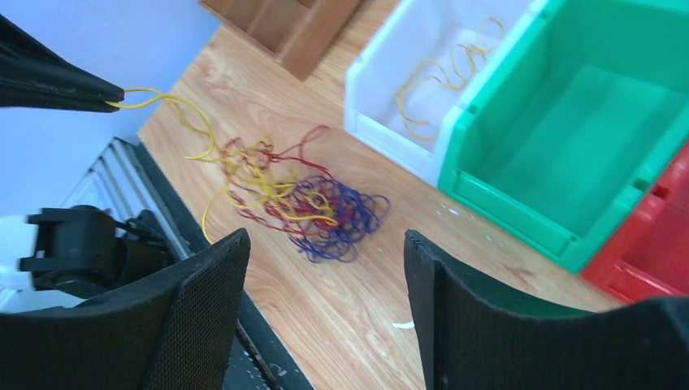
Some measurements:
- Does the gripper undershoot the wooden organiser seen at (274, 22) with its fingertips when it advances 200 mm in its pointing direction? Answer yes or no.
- Yes
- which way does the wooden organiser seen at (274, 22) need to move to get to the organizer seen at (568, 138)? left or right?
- Right
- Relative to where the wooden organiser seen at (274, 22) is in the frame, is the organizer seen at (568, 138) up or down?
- Down
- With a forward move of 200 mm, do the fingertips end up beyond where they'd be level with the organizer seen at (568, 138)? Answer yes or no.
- Yes
